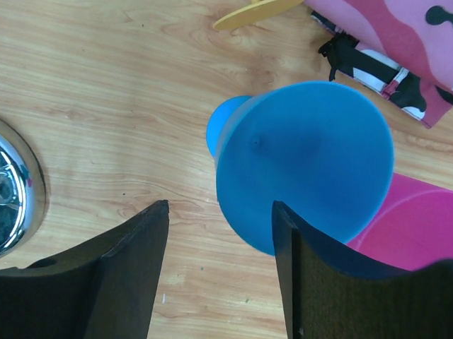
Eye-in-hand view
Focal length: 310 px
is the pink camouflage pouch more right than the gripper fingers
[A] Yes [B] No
[A]
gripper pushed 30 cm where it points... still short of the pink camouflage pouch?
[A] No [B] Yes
[A]
